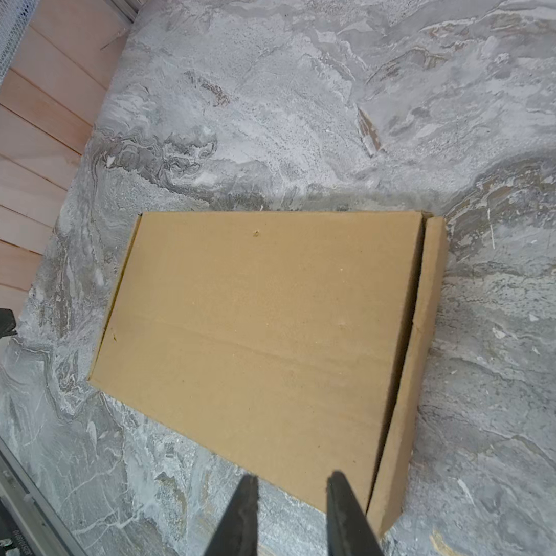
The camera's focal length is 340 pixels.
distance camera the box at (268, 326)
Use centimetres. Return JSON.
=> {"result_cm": 22.9}
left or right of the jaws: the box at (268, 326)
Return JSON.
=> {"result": "left"}
